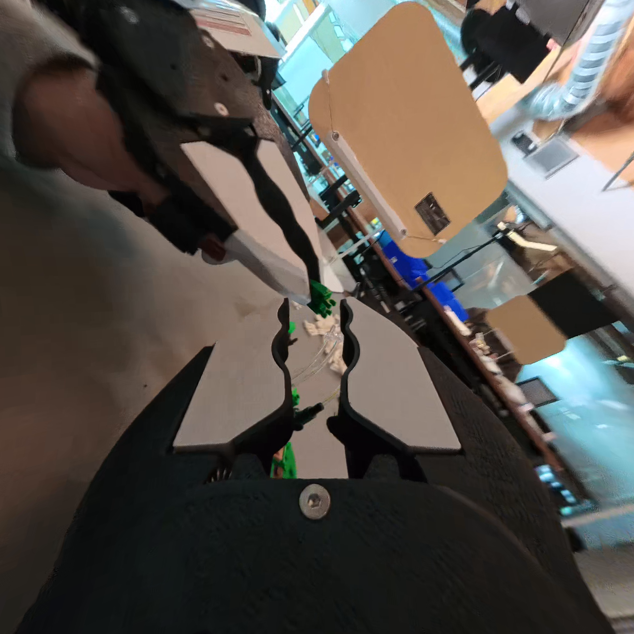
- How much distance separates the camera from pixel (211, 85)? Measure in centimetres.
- Seen from the camera, pixel (211, 85) lies at a depth of 12.8 cm.
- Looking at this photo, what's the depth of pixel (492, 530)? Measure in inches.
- Seen from the camera, pixel (492, 530) lies at a depth of 1.8 in.
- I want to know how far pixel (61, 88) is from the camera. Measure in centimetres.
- Relative to the camera, pixel (61, 88) sits at a depth of 12.2 cm.
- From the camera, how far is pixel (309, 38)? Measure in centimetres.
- The depth of pixel (309, 38) is 497.1 cm.
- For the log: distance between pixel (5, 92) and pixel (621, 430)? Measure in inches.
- The real-world distance between pixel (5, 92) and pixel (621, 430) is approximately 176.0 in.
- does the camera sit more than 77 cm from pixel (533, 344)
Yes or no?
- yes
